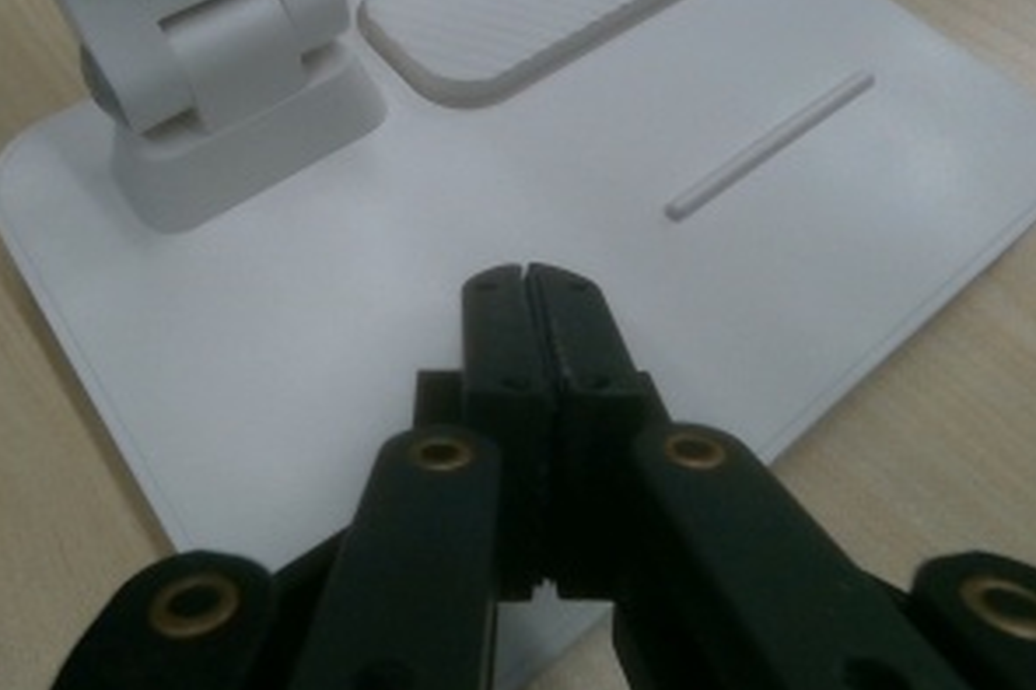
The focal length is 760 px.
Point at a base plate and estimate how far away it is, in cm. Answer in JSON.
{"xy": [250, 327], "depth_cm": 11.8}
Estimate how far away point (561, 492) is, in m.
0.08
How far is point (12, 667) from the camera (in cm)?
10.9
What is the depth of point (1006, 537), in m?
0.12
